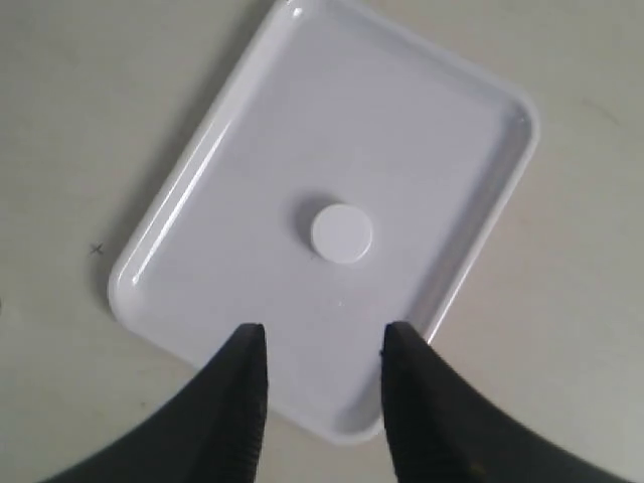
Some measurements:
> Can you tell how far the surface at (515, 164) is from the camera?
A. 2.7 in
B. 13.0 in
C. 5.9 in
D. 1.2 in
B
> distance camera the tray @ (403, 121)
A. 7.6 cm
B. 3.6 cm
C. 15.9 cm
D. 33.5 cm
D
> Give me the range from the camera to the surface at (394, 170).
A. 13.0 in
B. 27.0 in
A
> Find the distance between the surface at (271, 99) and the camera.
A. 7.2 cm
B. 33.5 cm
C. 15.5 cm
B
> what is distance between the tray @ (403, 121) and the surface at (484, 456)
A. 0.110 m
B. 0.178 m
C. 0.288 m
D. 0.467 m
C
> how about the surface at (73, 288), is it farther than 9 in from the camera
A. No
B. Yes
B
